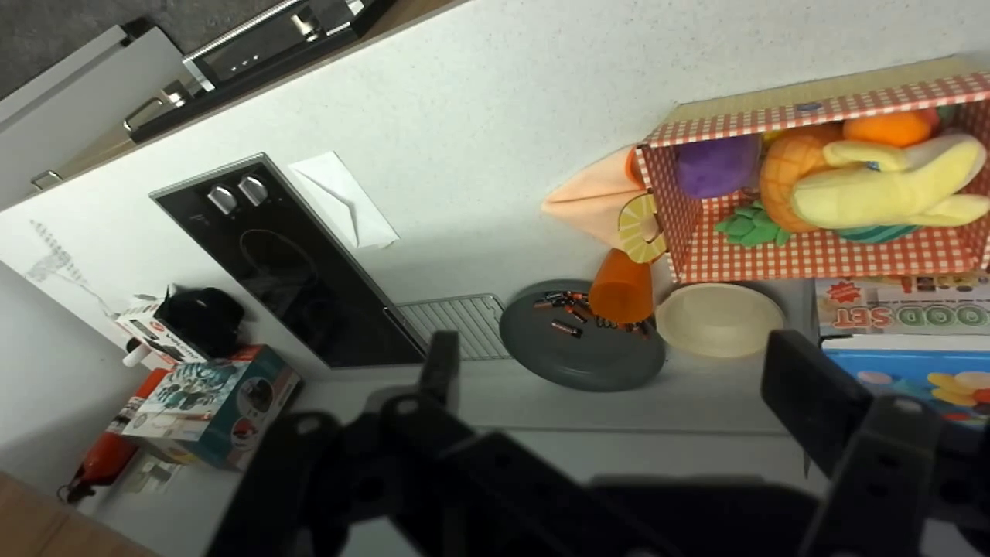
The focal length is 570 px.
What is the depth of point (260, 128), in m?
0.775
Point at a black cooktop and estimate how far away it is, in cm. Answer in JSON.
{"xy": [238, 207], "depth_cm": 90.9}
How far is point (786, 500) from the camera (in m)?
0.092
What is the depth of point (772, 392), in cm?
15.6
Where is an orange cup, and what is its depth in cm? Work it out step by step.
Pixel: (620, 296)
Edge pixels: (596, 277), (652, 302)
Size in pixels = sqrt((652 - 596)**2 + (302 - 277)**2) = 61 px
Real size ~ 7.7 cm
Distance = focal length * real size / size in pixels = 570 * 7.7 / 61 = 72.0 cm
